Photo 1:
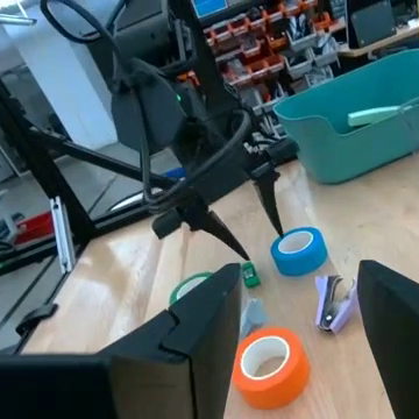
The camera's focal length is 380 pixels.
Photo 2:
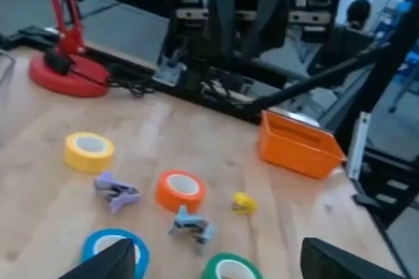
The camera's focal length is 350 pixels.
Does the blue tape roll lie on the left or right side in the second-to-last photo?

Right

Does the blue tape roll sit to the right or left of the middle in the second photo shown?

Left

